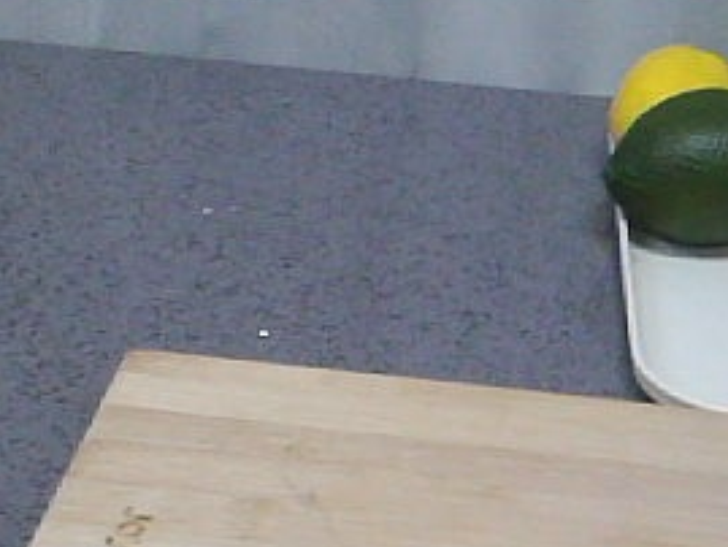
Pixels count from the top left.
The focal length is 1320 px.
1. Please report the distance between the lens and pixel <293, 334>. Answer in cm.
around 50.7 centimetres
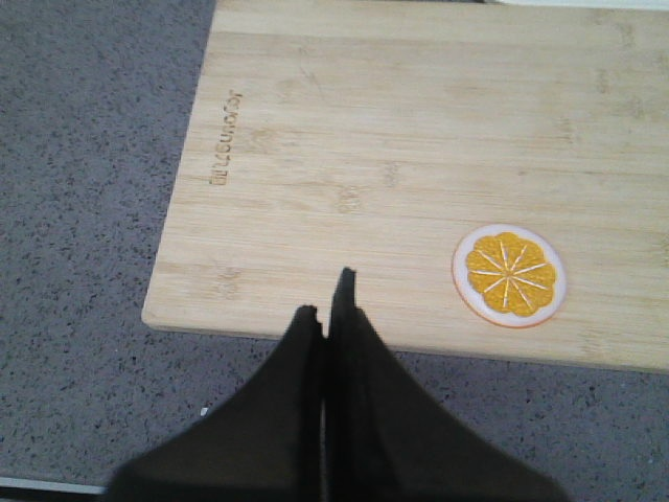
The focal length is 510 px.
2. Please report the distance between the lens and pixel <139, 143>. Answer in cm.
around 34.2 centimetres
